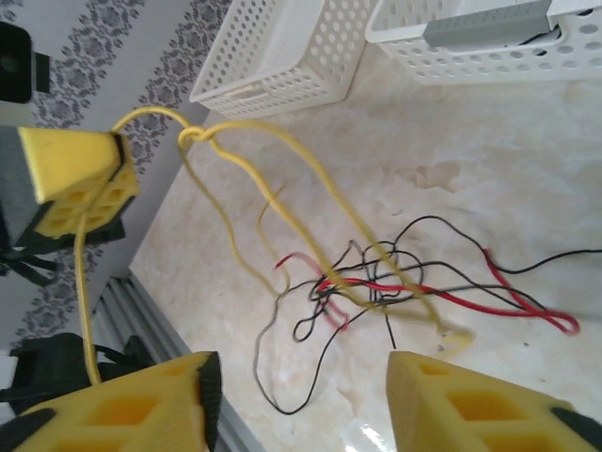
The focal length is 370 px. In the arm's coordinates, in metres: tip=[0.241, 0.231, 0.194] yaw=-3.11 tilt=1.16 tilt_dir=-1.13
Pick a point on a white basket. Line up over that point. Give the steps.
White basket: at (308, 65)
Spot straight below the gripper: (517, 414)
Gap right in the picture ≈ -0.086 m
Gap up in the picture ≈ 0.320 m
Picture right, in the arm's axes = (cos(yaw), sin(yaw)) = (cos(-3.11), sin(-3.11)) = (-1.000, -0.032)
Picture up, in the arm's axes = (-sin(yaw), cos(yaw)) = (0.032, -1.000)
Move = gap right · picture right + gap up · picture up = -0.086 · (-1.000, -0.032) + 0.320 · (0.032, -1.000) = (0.096, -0.317) m
Goal = tip + move = (0.241, 0.231) + (0.096, -0.317) = (0.337, -0.086) m
Length of the move = √(0.096² + (-0.317)²) = 0.331 m
Lined up to begin with (within 0.02 m)? 0.331 ≥ 0.02, so no
